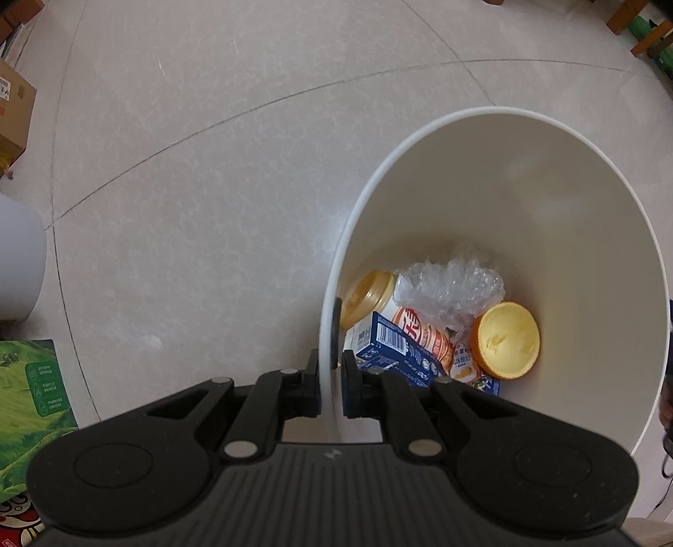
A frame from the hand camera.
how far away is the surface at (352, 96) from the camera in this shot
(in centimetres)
41 cm
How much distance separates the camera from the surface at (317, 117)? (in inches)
16 in
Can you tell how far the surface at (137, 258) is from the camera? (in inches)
15 in
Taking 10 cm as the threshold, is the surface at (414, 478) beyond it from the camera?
No
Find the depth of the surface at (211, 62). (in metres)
0.41 m
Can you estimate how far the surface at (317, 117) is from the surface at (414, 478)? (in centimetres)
45 cm
